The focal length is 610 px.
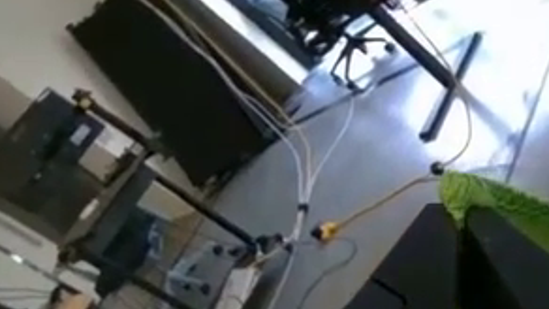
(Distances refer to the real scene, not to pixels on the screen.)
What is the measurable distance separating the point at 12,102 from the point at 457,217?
200.65 inches

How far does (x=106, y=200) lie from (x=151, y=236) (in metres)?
0.934

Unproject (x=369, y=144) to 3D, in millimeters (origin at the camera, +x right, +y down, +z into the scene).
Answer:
(560, -59, 3536)

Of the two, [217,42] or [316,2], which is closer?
[316,2]

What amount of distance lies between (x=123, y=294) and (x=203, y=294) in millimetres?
501

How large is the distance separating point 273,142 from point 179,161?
73.9 cm

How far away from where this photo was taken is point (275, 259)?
11.721ft

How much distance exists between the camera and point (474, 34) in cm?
333.2

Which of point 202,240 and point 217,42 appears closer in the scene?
point 202,240

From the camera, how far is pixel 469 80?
10.024 ft

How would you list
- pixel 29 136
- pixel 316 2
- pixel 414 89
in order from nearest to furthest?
pixel 316 2 → pixel 29 136 → pixel 414 89

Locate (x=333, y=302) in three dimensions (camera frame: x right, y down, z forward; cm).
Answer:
(27.4, 66.2, 276.5)

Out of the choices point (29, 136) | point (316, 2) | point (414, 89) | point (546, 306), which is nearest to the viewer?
point (546, 306)

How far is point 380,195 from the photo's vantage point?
3025 mm

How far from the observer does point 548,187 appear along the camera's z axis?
6.722 feet

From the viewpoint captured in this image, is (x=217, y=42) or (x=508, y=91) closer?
(x=508, y=91)

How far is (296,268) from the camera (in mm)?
3308

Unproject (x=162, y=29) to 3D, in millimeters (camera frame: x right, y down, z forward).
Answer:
(-798, -929, 4729)

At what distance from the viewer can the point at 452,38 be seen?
3578 millimetres

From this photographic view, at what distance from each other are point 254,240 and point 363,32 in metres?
1.718

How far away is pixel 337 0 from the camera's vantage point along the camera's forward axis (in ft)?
7.943

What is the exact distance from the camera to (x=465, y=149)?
2.662 meters

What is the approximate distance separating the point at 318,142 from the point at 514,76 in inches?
71.68
